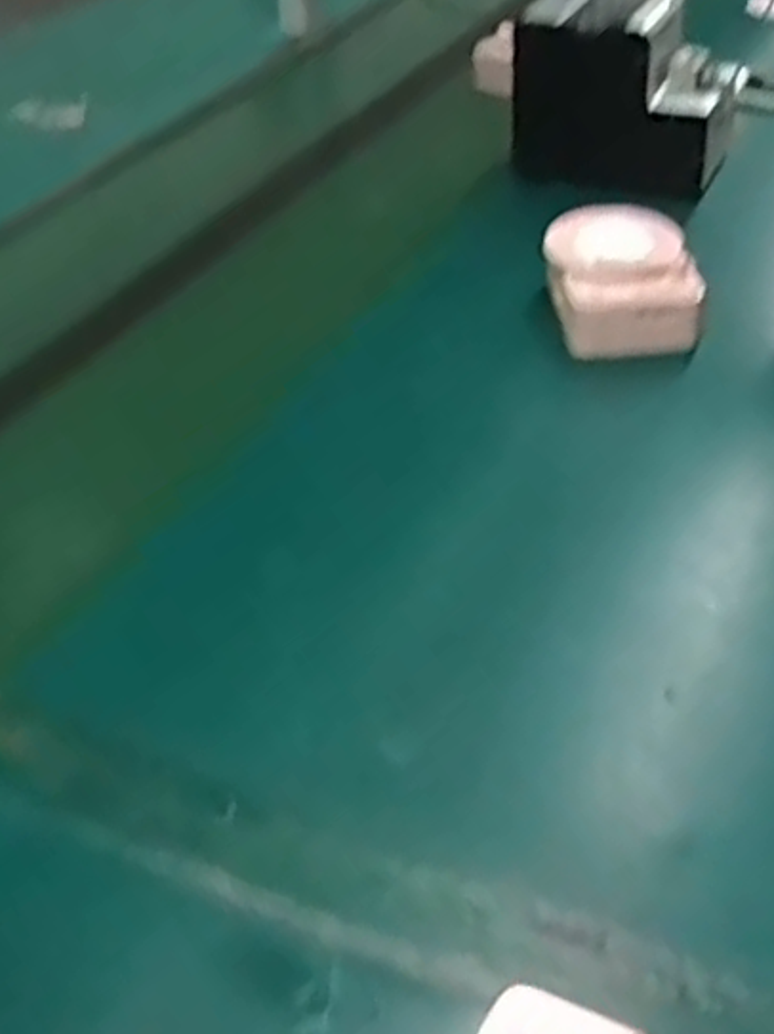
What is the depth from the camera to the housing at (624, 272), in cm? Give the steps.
Edges: (546, 281), (705, 281)
Real size parallel to the image plane: about 11.8 cm
Size in pixels = 705 - 546 = 159 px
Focal length: about 1130 px
Distance = focal length * real size / size in pixels = 1130 * 11.8 / 159 = 83.9 cm
